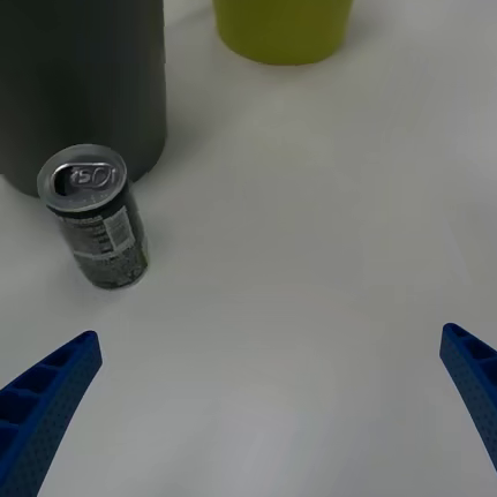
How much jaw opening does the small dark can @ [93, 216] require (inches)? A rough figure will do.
2 inches.
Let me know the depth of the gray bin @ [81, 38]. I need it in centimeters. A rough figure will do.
27 centimeters.
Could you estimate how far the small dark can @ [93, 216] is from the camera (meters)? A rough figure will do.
0.27 meters.
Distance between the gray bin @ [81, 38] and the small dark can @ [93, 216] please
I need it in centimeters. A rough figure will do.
11 centimeters.
